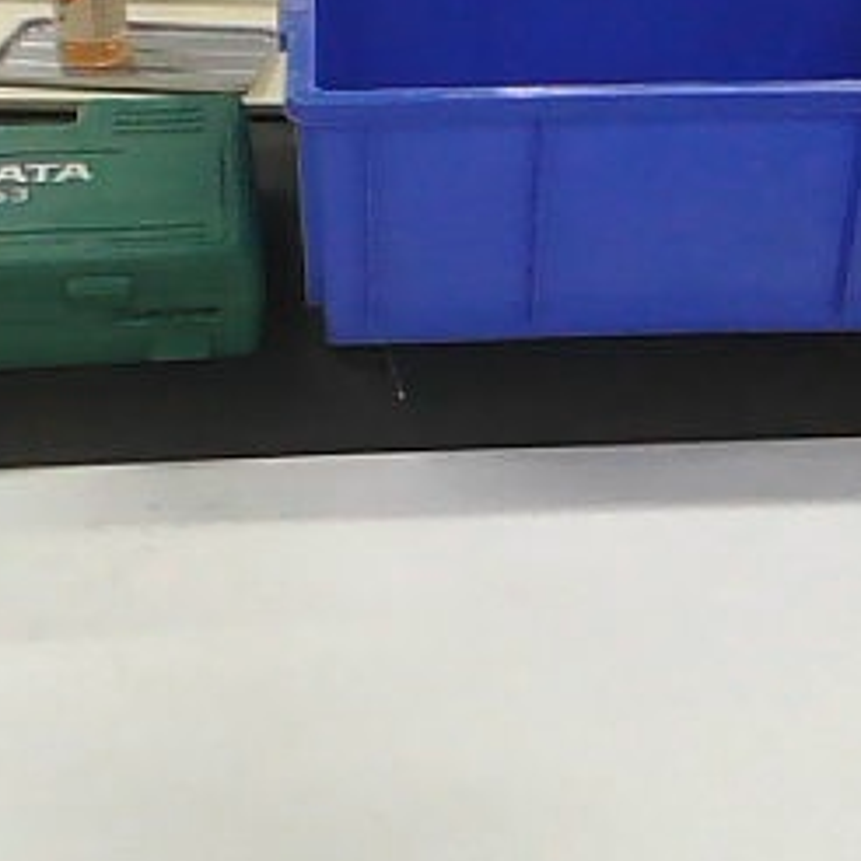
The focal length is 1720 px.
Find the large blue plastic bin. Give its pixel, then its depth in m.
(621, 127), 0.972 m
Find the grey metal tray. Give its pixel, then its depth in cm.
(218, 57), 148.9 cm
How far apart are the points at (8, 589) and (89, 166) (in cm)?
31.5
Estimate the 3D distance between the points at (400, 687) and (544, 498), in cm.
17.9
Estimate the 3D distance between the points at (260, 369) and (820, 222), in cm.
34.4
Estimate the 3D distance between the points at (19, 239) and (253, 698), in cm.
33.5
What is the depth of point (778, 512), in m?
0.980
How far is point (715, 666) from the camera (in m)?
0.861
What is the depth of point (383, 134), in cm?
98.0
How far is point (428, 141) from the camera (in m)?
0.986
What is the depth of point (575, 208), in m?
1.007
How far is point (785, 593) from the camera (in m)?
0.916
